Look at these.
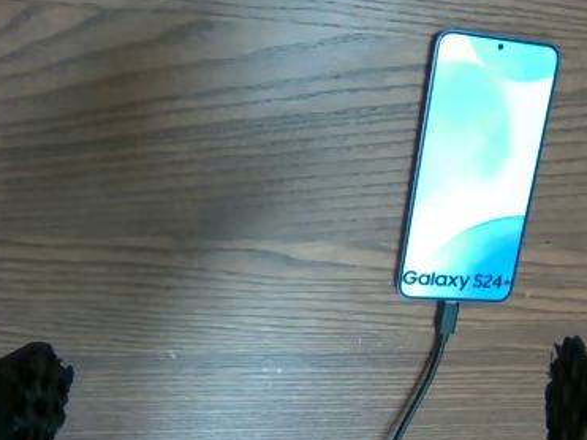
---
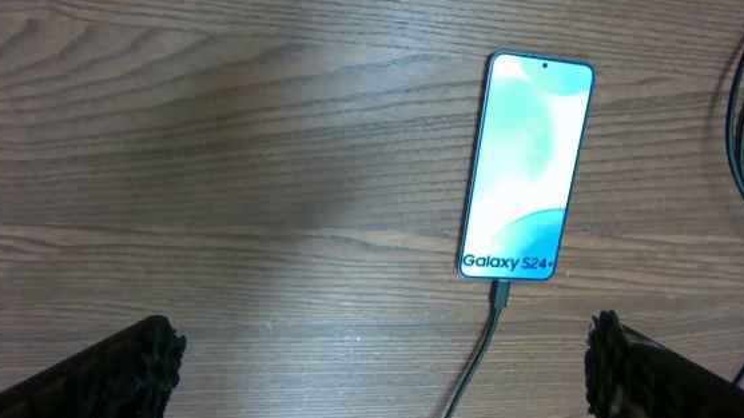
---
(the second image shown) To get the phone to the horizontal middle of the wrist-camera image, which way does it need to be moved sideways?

Left

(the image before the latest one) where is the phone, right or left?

Right

